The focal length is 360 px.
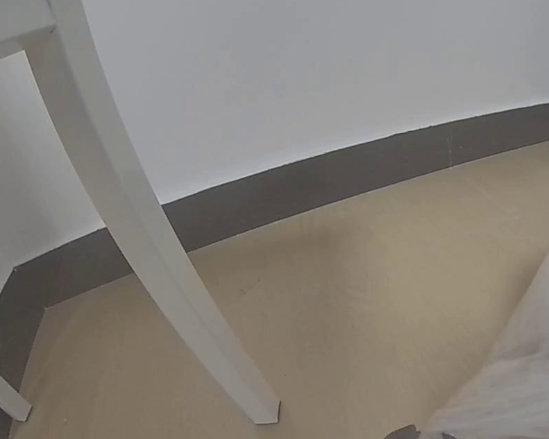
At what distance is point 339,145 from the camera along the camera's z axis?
59.2cm

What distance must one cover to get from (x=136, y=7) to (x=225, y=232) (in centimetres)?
36.1

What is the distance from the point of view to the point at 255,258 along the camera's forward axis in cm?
56.6

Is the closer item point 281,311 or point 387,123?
point 281,311

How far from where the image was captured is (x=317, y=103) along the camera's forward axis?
1.810ft

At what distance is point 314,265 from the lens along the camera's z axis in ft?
1.665

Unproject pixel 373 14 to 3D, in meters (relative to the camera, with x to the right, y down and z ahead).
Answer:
(0.126, -0.310, 0.489)

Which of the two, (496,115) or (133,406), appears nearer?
(133,406)

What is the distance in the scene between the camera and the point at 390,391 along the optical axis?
31.2 cm

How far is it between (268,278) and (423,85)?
401 mm

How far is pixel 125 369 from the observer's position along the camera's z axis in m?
0.453

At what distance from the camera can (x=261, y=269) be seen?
1.762 ft

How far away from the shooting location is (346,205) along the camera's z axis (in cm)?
61.7

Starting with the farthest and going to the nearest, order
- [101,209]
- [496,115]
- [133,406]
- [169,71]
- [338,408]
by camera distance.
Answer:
[496,115] > [169,71] > [133,406] > [338,408] > [101,209]

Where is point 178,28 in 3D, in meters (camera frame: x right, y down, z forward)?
(-0.142, -0.249, 0.474)

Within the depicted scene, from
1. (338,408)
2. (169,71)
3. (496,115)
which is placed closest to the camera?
(338,408)

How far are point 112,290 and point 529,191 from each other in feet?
2.382

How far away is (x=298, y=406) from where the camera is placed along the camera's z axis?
0.335 metres

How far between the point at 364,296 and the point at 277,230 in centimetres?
22.4

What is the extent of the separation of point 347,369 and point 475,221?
30.4cm

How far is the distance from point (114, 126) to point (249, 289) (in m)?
0.346

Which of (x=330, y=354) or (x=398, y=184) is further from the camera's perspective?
(x=398, y=184)

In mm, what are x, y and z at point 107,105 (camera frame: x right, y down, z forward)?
(-90, -59, 192)
